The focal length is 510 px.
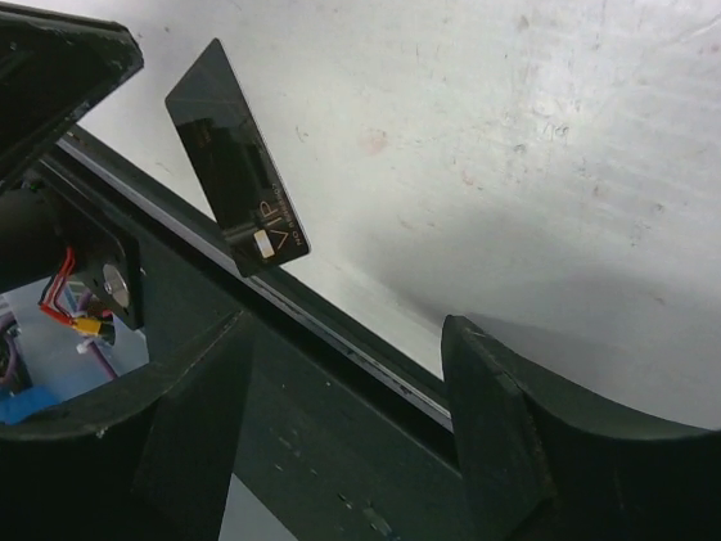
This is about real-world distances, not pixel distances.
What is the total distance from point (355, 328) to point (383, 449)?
0.050m

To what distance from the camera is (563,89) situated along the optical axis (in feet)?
0.361

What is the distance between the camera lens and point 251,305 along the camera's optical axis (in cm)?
23.5

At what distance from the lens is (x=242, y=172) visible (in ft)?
0.655

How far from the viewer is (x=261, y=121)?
0.183 m

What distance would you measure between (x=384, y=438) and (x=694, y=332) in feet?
0.387

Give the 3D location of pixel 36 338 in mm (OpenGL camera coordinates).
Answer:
(-375, -79, -580)

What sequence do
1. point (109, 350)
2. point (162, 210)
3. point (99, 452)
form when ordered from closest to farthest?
point (99, 452), point (162, 210), point (109, 350)

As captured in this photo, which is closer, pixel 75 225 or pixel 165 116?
pixel 165 116

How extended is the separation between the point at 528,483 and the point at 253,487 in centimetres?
25.1

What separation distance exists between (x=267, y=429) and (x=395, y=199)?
0.158 meters

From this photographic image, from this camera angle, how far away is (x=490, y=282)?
0.463ft

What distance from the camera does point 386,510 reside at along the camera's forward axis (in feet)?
0.691

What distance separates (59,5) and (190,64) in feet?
0.395

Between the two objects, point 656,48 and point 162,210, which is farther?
point 162,210

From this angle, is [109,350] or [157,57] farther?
[109,350]

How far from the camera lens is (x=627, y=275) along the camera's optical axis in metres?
0.115

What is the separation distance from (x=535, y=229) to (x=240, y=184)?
4.79 inches

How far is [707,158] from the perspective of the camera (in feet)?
0.318

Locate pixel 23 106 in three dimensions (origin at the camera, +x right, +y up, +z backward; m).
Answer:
(-0.108, 0.053, -0.159)

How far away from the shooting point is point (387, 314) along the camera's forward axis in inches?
6.84

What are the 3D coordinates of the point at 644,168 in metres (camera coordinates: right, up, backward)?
(0.059, 0.021, -0.105)

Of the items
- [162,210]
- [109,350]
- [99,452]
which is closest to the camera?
[99,452]
